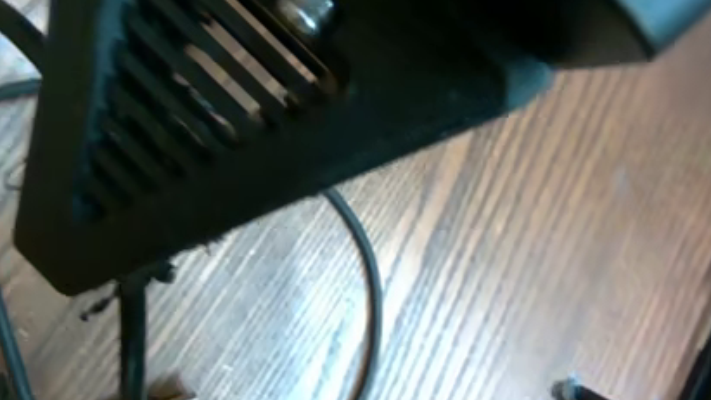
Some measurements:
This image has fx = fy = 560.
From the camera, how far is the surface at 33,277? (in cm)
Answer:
16.5
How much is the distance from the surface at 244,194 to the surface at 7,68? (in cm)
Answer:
13.1
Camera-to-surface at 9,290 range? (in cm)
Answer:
16.2
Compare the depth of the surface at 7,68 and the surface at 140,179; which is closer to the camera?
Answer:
surface at 140,179
